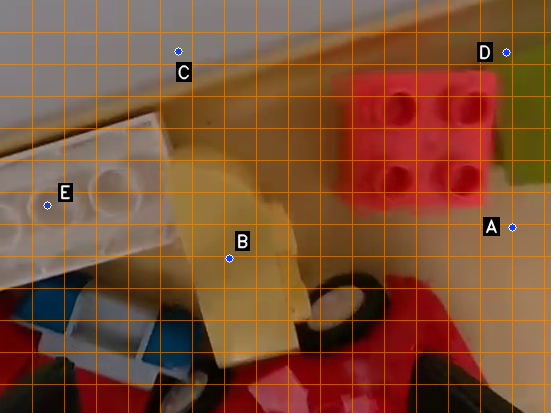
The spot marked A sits 14.3 cm from the camera.
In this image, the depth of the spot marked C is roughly 12.4 cm.
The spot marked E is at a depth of 12.1 cm.
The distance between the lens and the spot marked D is 13.2 cm.
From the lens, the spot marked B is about 10.7 cm away.
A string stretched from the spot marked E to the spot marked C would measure 5.3 cm.
